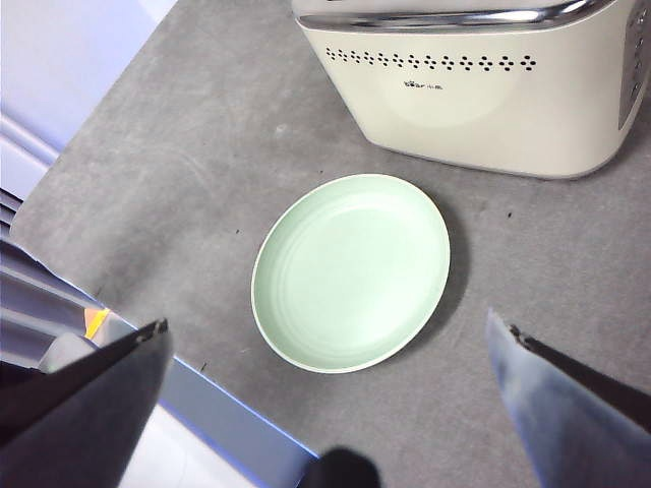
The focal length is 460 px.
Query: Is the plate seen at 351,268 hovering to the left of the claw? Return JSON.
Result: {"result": false}
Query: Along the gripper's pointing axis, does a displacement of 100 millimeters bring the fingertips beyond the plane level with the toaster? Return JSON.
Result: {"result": false}
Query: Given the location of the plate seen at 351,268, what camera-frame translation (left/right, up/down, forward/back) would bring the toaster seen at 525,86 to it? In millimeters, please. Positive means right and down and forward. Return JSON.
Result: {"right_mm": -110, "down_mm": 128, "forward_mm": 134}
